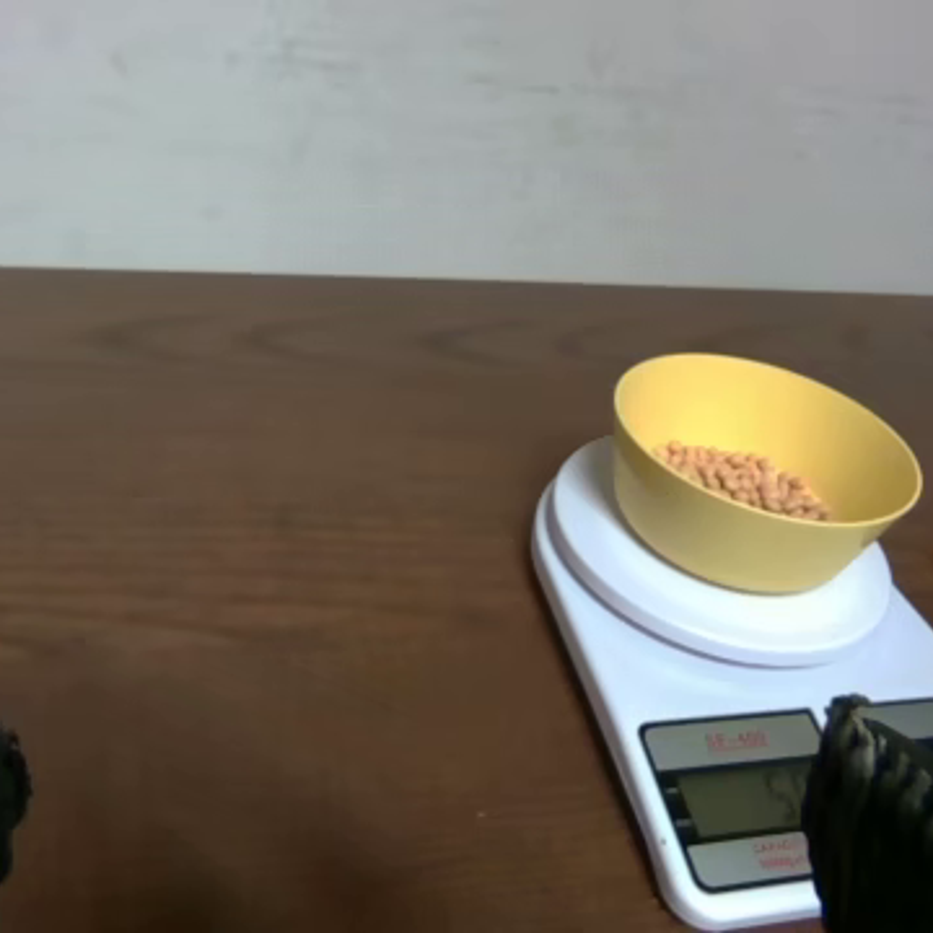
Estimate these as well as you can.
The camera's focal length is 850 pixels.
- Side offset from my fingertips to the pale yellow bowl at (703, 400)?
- 0.127m to the right
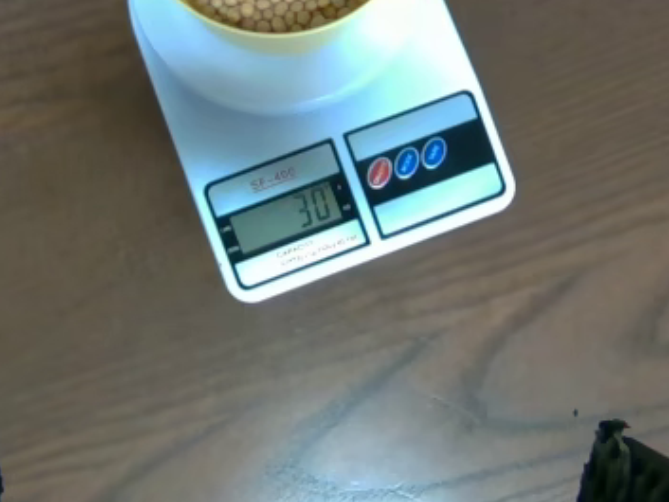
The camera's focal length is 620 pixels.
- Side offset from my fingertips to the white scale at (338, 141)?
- 0.022m to the right
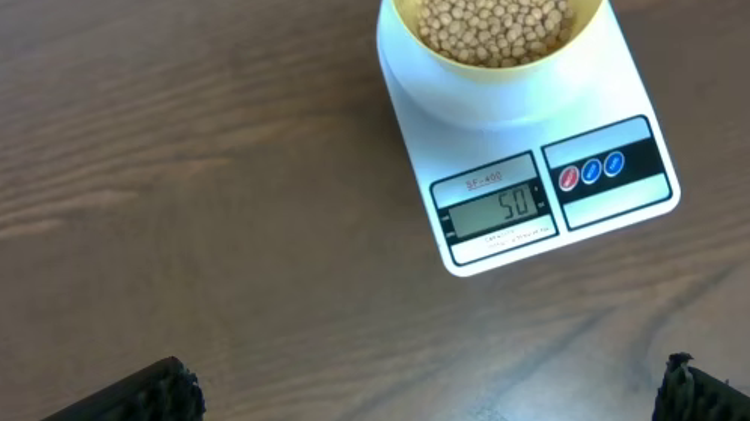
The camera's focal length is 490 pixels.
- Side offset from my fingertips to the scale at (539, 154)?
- 0.067m to the right
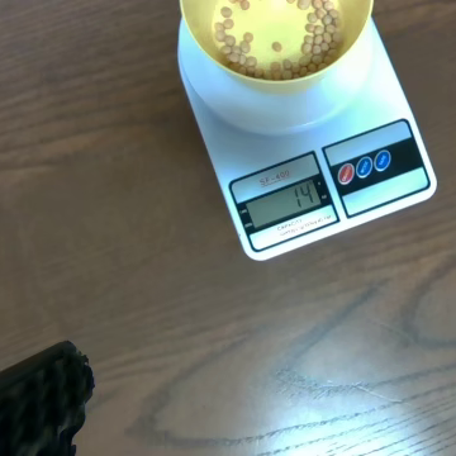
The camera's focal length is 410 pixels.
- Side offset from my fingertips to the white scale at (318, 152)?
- 0.022m to the right
